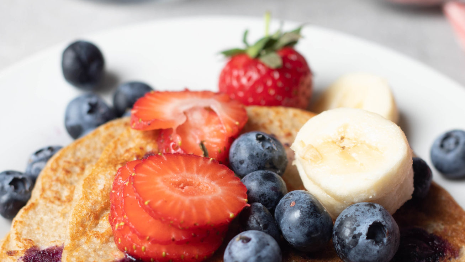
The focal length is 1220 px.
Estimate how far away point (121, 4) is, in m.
0.454
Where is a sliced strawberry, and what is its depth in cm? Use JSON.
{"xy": [189, 190], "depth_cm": 30.7}
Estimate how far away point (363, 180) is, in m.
0.319
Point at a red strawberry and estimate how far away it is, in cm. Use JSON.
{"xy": [190, 121], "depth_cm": 33.7}
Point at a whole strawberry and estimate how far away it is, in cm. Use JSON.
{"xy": [268, 72], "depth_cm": 36.2}
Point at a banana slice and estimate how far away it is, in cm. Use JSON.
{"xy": [354, 159], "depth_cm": 32.5}
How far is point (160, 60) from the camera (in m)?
0.386
